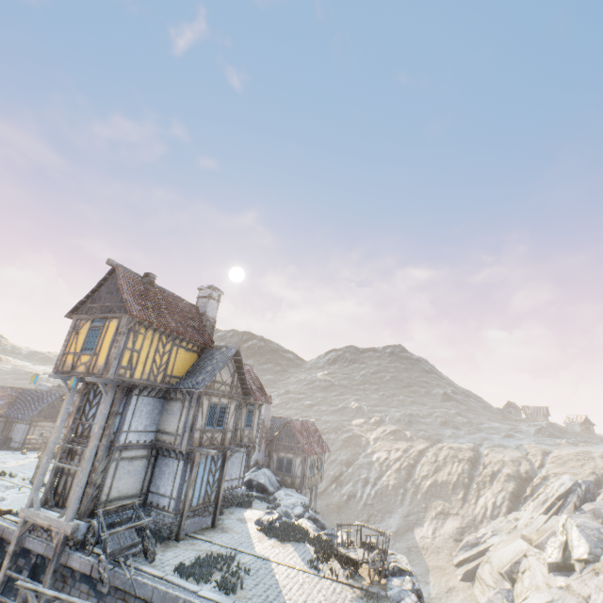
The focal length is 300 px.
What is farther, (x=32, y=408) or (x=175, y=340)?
(x=32, y=408)

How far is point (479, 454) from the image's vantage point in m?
58.0

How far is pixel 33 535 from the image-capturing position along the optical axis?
13.4 m

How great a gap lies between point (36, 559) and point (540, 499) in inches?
1825

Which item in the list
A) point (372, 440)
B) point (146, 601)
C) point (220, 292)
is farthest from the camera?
point (372, 440)

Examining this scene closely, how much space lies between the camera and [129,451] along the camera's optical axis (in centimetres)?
1527

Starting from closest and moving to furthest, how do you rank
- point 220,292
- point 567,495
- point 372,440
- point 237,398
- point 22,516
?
point 22,516 < point 237,398 < point 220,292 < point 567,495 < point 372,440

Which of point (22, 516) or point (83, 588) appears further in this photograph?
point (22, 516)

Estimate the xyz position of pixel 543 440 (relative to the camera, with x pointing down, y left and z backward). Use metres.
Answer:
(30.85, -53.65, -66.94)

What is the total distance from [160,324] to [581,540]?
3741cm

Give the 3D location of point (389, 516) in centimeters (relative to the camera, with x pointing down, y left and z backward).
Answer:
(3160, -1293, -4425)

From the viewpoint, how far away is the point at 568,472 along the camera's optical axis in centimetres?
4597

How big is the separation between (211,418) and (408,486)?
4685cm

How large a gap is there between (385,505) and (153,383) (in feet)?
150

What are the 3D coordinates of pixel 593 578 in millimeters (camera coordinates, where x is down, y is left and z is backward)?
(20794, -21928, -22672)

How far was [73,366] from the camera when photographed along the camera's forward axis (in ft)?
48.7

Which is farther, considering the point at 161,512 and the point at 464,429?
the point at 464,429

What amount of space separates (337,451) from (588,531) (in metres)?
41.3

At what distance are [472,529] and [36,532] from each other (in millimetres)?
47376

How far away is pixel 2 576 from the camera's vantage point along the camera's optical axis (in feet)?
42.0

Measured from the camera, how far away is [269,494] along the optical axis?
78.8 ft

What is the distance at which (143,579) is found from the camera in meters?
11.0

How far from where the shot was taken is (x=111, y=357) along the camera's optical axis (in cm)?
1416
